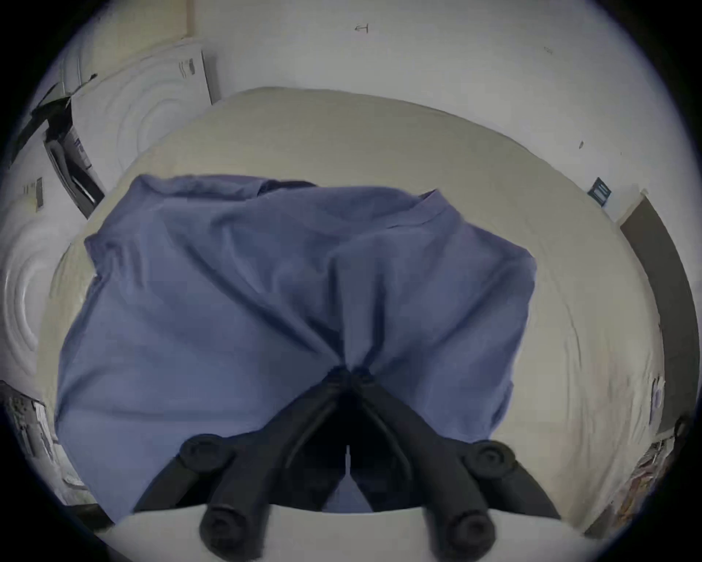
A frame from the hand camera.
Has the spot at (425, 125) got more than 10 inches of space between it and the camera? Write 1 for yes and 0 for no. 1
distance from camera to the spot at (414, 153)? ~26.2 centimetres
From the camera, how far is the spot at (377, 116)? ~36.3 centimetres
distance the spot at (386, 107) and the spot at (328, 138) ~33.8 centimetres
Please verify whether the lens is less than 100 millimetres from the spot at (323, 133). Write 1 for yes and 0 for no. 0
